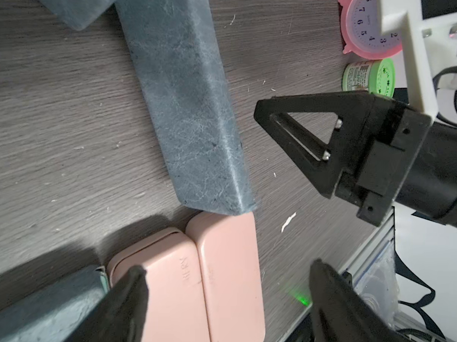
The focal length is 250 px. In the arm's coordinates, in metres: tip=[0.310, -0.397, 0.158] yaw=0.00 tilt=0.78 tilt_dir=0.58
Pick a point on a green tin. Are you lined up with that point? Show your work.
Green tin: at (369, 76)
Spot straight below the gripper: (112, 197)
Error right in the picture: about 0.344 m
Error up in the picture: about 0.113 m
Picture right, in the arm's axes = (cos(yaw), sin(yaw)) = (cos(0.00), sin(0.00)) = (1.000, 0.000)
Picture up, in the arm's axes = (-sin(yaw), cos(yaw)) = (0.000, 1.000)
Move = error right * picture right + error up * picture up = 0.344 * (1.000, 0.000) + 0.113 * (0.000, 1.000) = (0.344, 0.113) m
Goal = tip + move = (0.310, -0.397) + (0.344, 0.113) = (0.654, -0.284) m
Length of the move = sqrt(0.344^2 + 0.113^2) = 0.362 m
Lined up (within 0.02 m)? 0.362 >= 0.02, so no
